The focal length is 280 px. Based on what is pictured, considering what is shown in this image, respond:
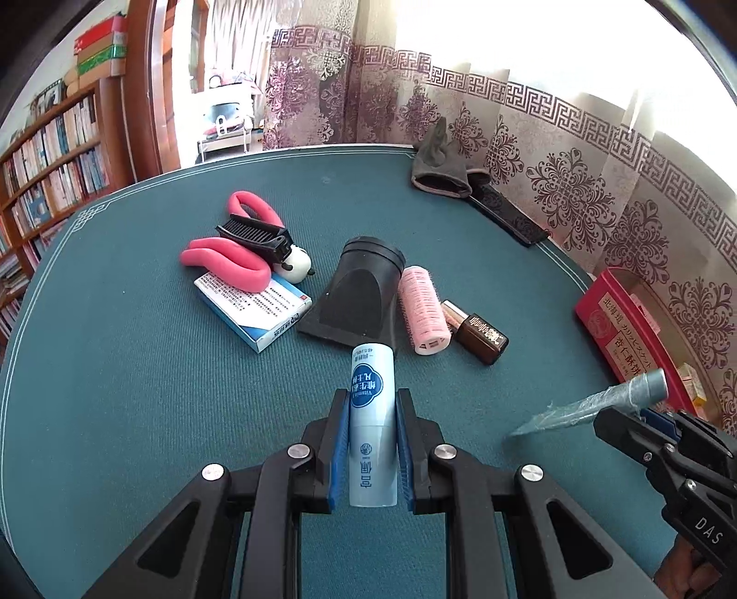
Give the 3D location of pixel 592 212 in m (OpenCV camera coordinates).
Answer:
(0.294, -0.151, 0.273)

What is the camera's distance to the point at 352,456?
10.5 centimetres

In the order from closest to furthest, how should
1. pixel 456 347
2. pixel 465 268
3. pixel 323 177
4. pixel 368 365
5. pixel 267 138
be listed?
pixel 368 365 → pixel 456 347 → pixel 465 268 → pixel 323 177 → pixel 267 138

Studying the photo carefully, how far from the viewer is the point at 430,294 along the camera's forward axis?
211 mm

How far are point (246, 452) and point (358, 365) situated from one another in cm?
9.3

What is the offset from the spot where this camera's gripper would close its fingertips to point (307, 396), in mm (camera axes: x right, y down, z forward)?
(-42, 11, 43)

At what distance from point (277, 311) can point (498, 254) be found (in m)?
0.253

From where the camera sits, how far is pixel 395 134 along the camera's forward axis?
20.30 inches

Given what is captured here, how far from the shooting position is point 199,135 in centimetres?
201.9

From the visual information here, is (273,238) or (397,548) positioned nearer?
(397,548)

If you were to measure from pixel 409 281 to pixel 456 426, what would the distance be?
114mm

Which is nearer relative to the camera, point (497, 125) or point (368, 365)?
point (368, 365)

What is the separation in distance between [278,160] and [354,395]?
17.08 inches

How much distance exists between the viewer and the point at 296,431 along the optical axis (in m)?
0.157

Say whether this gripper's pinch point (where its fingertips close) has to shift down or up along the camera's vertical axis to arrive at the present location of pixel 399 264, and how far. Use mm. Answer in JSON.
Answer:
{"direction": "up", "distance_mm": 79}

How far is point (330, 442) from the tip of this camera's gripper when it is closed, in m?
0.047

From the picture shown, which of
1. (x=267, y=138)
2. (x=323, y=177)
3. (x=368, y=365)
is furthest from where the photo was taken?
(x=267, y=138)

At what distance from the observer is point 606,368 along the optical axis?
0.217 m

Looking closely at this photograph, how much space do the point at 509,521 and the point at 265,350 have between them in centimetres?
17.7

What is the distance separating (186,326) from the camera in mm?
190

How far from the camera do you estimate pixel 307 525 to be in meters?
0.124

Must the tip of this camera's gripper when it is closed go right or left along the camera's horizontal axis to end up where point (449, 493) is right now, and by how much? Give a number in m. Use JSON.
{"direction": "right", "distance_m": 0.022}

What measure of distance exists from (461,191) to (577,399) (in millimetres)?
317

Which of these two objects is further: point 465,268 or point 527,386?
point 465,268

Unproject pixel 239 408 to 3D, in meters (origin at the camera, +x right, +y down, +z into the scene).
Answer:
(-0.085, 0.053, 0.161)

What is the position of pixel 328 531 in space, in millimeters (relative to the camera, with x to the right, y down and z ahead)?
(-24, 112, 123)

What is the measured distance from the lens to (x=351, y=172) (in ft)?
1.254
